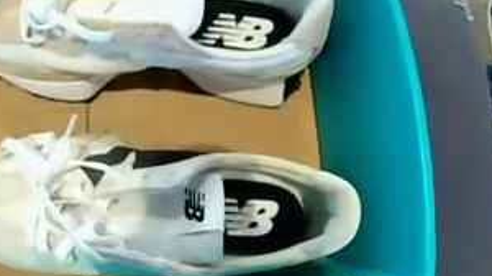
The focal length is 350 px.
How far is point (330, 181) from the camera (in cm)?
19.8
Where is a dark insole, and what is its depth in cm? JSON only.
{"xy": [266, 220], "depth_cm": 25.6}
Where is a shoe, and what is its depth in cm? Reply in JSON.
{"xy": [240, 27], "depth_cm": 26.3}
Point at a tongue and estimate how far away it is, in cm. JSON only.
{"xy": [174, 224], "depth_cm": 18.5}
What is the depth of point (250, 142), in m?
0.30
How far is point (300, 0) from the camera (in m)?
0.23
